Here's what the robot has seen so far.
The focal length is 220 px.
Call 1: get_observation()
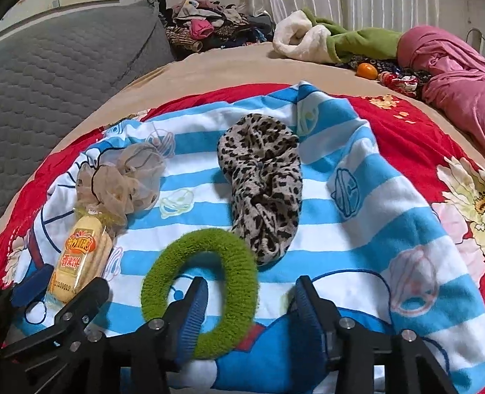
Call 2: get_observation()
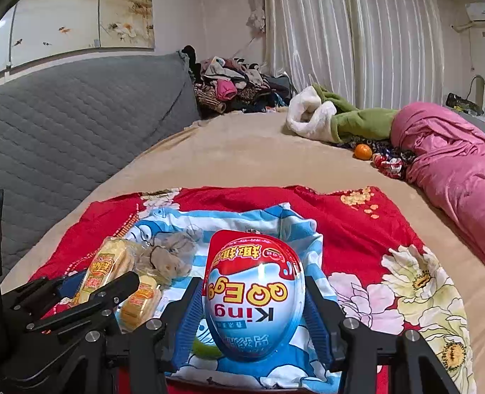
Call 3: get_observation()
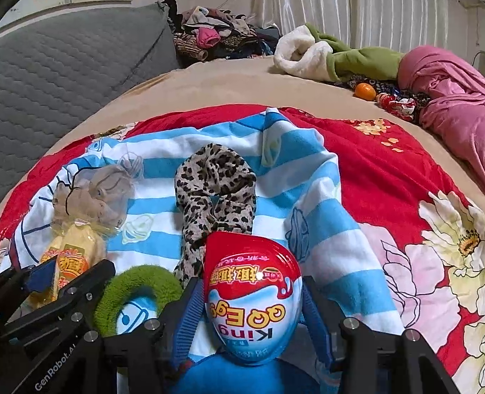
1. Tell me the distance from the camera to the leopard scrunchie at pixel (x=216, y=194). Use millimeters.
166
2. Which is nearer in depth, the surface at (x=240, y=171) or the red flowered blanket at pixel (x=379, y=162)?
surface at (x=240, y=171)
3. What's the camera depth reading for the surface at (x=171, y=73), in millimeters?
918
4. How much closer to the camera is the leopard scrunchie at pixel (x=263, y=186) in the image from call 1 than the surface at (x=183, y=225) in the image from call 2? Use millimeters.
209
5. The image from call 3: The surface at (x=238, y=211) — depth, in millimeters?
147
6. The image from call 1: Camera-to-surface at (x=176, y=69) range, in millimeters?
806
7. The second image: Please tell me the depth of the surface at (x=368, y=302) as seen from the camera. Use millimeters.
231
